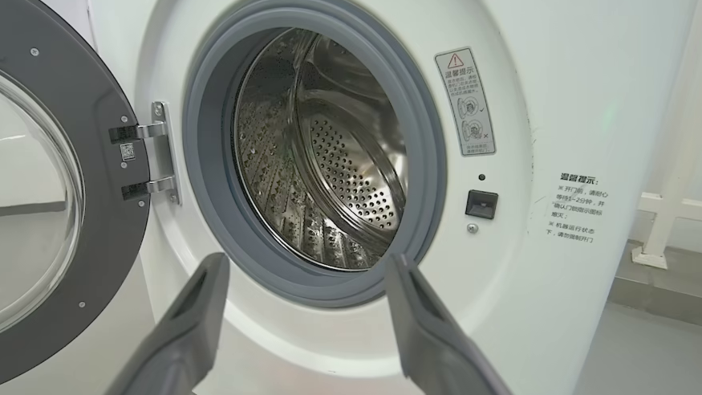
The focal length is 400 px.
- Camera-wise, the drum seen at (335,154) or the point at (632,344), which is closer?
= drum seen at (335,154)
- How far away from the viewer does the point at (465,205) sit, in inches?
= 14
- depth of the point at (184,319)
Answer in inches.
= 3
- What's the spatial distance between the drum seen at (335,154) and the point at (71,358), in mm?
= 697
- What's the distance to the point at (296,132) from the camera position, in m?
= 0.73
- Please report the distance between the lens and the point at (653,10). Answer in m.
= 0.24
